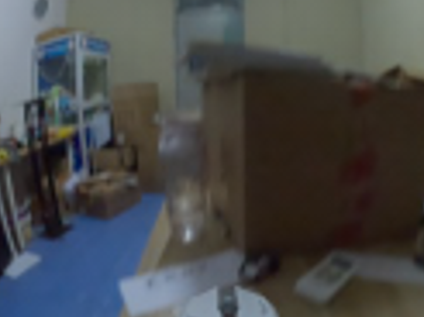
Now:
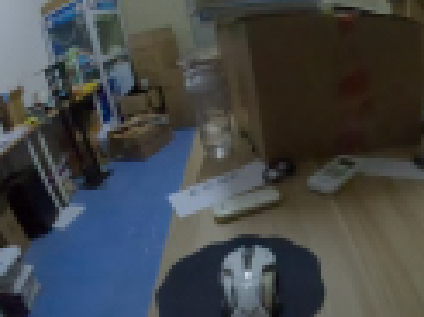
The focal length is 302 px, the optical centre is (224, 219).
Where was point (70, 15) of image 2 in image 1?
[62, 50]
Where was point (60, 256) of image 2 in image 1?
[7, 306]
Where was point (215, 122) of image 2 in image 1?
[187, 196]
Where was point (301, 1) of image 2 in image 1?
[310, 62]
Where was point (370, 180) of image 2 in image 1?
[368, 285]
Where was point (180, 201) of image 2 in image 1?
[134, 293]
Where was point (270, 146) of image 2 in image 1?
[251, 233]
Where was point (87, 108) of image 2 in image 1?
[59, 154]
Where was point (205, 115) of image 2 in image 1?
[176, 186]
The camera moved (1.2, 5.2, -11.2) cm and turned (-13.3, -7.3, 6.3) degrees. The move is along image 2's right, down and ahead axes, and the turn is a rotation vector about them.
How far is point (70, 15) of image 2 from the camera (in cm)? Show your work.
In image 1: (62, 50)
Lens distortion: too large to triangulate
Depth: about 245.0 cm
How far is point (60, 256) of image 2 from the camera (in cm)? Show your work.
In image 1: (7, 306)
Lens distortion: too large to triangulate
Depth: about 173.6 cm
